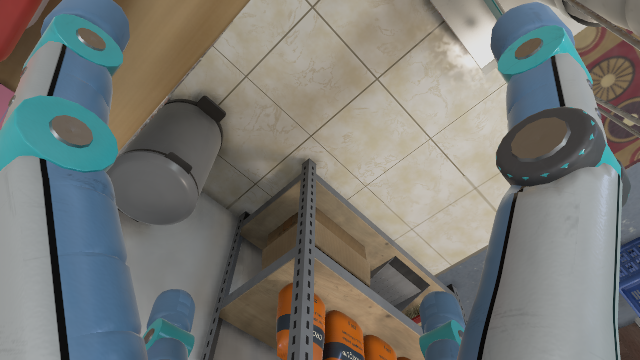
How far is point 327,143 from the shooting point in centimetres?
139.7

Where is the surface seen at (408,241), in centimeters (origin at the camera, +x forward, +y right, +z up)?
(166.3, 37.8, -26.3)

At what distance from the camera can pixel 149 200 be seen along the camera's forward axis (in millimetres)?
1054

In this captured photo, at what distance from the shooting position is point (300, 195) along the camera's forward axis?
1.275 m

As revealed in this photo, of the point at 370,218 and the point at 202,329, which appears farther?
the point at 370,218

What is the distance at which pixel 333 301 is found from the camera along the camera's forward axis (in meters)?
1.158

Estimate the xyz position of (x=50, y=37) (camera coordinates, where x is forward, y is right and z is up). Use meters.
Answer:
(0.073, -0.050, 0.027)

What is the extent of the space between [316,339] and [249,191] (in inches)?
26.55

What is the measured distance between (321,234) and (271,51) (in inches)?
24.16

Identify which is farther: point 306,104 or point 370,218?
point 370,218

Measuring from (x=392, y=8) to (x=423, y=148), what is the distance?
1.632 ft

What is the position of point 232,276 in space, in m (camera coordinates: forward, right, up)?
(1.351, -0.303, -0.335)

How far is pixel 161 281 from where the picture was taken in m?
1.140

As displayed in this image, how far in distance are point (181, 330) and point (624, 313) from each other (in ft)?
8.050

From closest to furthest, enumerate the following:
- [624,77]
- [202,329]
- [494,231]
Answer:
1. [494,231]
2. [202,329]
3. [624,77]

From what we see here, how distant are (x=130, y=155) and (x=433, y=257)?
1283mm

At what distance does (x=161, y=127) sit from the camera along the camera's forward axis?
113.0 cm

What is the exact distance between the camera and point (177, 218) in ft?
3.639

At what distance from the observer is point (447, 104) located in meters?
1.312

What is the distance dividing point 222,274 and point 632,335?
2025mm

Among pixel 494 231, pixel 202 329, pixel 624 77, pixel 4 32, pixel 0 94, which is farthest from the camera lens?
pixel 624 77

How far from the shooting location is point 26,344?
0.041m

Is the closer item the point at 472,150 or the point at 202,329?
the point at 202,329
